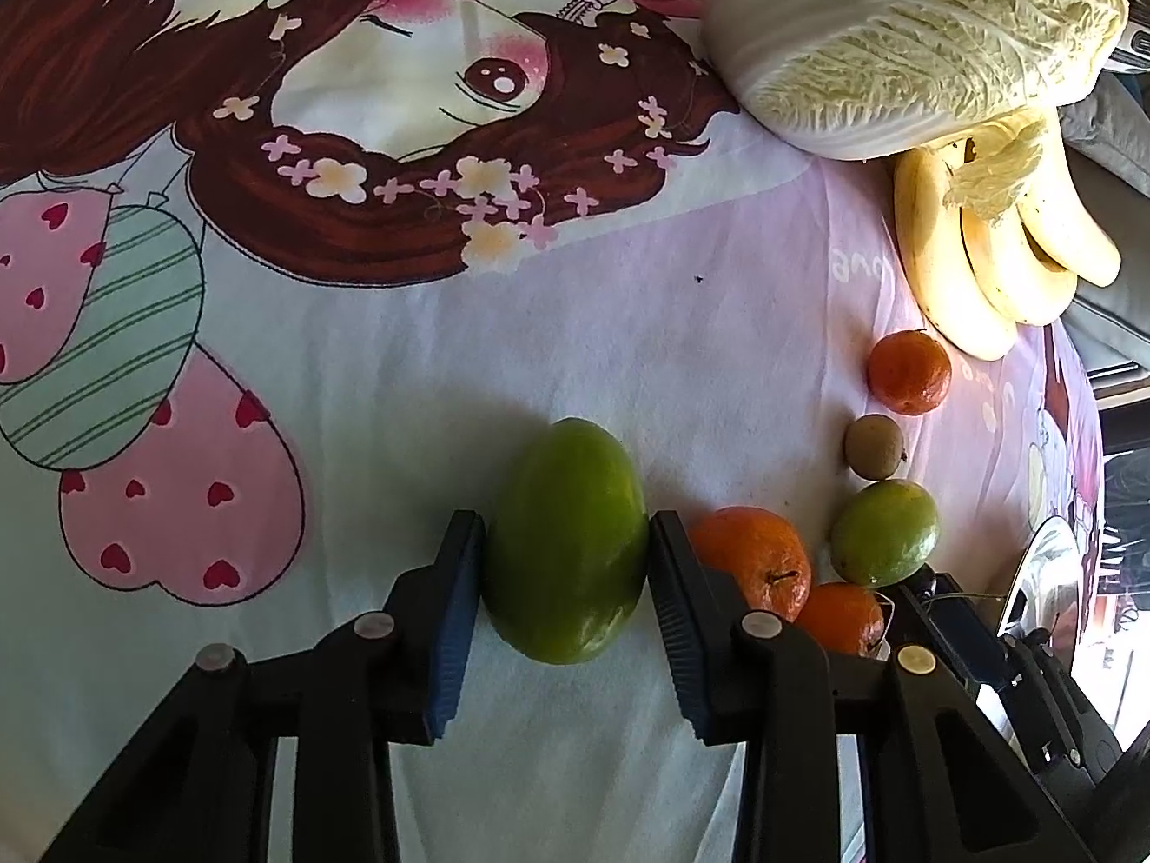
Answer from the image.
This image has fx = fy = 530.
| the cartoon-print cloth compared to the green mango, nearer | green mango |
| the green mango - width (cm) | 3 |
